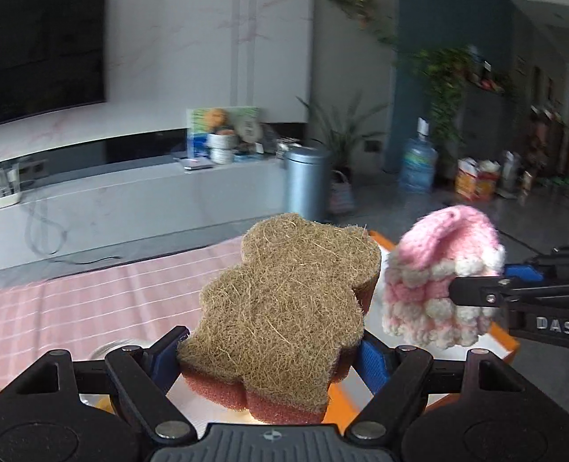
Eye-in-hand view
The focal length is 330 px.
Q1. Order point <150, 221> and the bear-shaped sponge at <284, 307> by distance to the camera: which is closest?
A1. bear-shaped sponge at <284, 307>

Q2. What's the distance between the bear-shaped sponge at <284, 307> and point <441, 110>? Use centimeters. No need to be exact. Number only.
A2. 282

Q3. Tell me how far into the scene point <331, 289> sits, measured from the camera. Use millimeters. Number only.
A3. 134

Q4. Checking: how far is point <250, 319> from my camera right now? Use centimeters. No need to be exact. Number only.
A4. 12

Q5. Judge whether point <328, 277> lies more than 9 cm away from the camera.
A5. Yes.

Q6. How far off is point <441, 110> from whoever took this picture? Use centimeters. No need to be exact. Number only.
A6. 241

